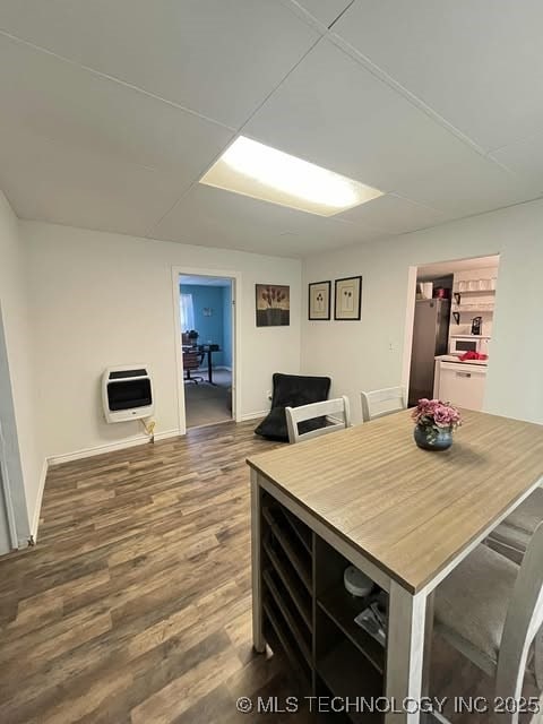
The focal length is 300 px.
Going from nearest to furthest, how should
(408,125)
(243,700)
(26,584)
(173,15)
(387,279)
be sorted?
(173,15) → (243,700) → (408,125) → (26,584) → (387,279)

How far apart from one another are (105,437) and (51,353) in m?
1.05

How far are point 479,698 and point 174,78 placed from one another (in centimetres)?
267

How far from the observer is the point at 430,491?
3.54ft

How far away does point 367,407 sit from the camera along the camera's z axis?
2.10 meters

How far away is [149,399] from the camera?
333 cm

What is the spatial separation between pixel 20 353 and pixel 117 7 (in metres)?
2.23

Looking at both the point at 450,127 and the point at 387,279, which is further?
the point at 387,279

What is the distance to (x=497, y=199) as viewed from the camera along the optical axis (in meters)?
2.29

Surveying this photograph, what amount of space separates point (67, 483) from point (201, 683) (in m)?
2.16

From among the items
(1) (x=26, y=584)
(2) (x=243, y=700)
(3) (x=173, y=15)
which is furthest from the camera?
(1) (x=26, y=584)

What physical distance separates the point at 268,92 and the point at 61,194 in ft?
5.83

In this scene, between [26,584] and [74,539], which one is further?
[74,539]

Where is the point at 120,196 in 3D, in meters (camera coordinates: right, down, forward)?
(-1.11, -1.22, 2.17)

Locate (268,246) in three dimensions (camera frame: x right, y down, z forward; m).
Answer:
(-0.04, -1.45, 3.69)

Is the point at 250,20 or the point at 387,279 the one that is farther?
the point at 387,279

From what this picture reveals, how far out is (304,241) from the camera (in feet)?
11.5

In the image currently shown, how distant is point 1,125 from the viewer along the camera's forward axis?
1352mm

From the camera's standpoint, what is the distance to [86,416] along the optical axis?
316 centimetres

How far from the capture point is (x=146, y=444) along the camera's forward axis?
3521mm

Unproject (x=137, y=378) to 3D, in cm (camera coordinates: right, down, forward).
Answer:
(-147, 18, 324)

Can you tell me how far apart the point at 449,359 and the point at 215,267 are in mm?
3541

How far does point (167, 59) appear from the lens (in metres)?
1.04
